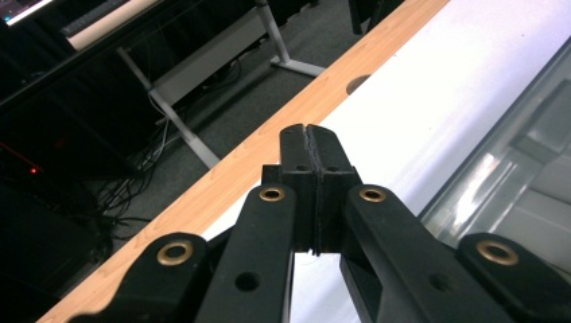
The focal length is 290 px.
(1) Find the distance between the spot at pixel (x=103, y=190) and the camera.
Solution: ~174.3 centimeters
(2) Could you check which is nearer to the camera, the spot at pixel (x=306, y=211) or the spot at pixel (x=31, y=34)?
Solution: the spot at pixel (x=306, y=211)
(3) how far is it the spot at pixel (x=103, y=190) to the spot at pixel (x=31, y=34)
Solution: ~86.5 centimeters
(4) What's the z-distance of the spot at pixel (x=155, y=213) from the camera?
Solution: ~143.6 centimeters
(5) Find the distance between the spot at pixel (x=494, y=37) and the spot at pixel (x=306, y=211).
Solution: ~38.1 centimeters
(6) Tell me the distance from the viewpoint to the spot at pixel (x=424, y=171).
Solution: ~25.7 centimeters
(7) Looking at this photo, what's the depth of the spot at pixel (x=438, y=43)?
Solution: ~36.8 centimeters
